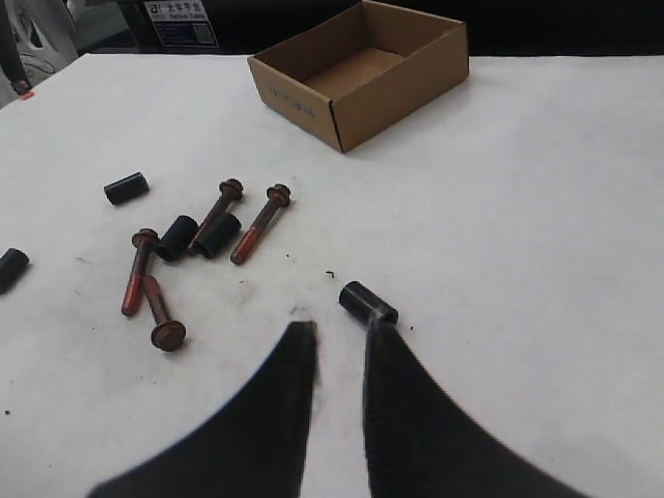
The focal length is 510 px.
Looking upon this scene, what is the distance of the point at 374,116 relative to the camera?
432 millimetres

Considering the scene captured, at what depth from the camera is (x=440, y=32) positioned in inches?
18.49

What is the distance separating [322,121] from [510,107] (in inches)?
6.23

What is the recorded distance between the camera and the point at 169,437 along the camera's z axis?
27.1cm

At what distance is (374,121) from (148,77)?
0.383m

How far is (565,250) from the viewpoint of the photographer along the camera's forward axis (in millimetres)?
301

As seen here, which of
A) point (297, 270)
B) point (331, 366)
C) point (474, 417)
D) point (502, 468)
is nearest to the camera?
point (502, 468)

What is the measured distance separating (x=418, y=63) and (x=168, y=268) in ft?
0.870

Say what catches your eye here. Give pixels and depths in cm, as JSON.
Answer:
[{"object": "lone sleeve", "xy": [368, 303], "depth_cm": 28.7}]

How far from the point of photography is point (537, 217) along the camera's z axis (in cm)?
32.6

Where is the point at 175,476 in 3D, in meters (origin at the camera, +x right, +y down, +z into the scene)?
(-0.020, 0.031, 0.064)

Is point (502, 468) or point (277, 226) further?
point (277, 226)

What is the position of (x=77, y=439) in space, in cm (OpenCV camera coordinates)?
(-14.4, 11.8, 28.3)

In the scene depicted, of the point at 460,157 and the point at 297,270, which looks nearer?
the point at 297,270

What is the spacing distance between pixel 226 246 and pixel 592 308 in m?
0.244

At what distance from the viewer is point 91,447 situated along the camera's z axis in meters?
0.277

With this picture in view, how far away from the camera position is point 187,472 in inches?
2.54

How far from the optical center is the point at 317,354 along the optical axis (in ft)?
0.945
